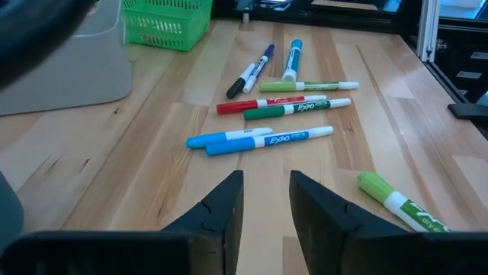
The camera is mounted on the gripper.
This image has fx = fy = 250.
(1) If the white cap at (339, 102) were slid sideways to the nearer side edge of the photo, which edge would it reach, left or right?
Solution: right
(2) In a mirror-image copy of this photo, is the white cap at (339, 102) to the left or right of the blue marker at (245, 144)?
Solution: left
(3) Suppose a detector swapped the horizontal pixel positions of the green-capped marker at (421, 221) and the blue marker at (245, 144), with x growing rightward. Would the x-value it gives the green-capped marker at (421, 221) be too large or too small?
Solution: too small
(4) With depth measured from the camera, does `depth(the white cap at (339, 102)) < depth(the green-capped marker at (421, 221))` hold?
Solution: no
(5) After a pan to centre the green-capped marker at (421, 221) that goes twice as far as needed, on which side of centre does the green-capped marker at (421, 221) end up, right or left?
Solution: left
(6) After rotating the image 180 degrees, would the green-capped marker at (421, 221) be shown higher than the blue marker at (245, 144)?
Solution: yes
